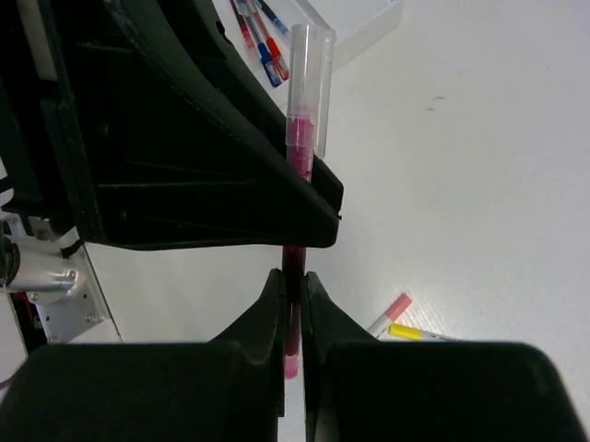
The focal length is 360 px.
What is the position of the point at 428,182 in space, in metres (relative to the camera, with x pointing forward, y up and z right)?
(0.405, 0.048, 0.142)

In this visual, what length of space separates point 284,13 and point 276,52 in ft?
0.197

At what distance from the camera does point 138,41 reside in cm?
8.9

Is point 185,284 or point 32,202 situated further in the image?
point 185,284

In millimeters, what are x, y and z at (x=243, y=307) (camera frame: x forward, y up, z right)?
(423, -95, -67)

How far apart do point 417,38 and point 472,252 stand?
26.4 centimetres

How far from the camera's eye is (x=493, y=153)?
39.7 centimetres

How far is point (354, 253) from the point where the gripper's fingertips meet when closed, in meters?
0.267

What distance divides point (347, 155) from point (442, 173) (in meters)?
0.109

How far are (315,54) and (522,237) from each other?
34.8 centimetres

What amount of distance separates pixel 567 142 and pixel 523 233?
11.1 centimetres

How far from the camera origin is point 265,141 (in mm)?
118

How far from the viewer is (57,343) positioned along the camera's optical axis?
17.67 inches

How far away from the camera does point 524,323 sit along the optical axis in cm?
36.4

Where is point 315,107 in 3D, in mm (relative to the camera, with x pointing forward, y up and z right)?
(126, 41, 5)

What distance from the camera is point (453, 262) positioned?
0.387 metres

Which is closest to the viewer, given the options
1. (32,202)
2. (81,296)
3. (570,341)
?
(32,202)

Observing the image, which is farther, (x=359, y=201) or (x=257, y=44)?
(x=257, y=44)

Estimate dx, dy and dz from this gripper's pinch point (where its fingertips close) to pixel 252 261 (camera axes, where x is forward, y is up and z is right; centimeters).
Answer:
(28.1, -2.1, -5.6)

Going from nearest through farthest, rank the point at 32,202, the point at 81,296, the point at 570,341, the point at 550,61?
1. the point at 32,202
2. the point at 570,341
3. the point at 550,61
4. the point at 81,296

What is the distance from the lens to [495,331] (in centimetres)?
36.7

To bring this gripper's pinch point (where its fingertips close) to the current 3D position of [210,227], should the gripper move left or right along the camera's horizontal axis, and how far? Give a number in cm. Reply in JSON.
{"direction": "left", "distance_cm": 2.9}

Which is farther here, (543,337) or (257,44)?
(257,44)

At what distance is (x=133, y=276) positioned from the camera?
45.7 centimetres

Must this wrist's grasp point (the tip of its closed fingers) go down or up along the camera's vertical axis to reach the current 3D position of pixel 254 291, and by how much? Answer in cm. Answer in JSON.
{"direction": "down", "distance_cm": 5.6}

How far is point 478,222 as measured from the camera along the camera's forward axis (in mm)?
388

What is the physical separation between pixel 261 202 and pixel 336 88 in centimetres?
36.5
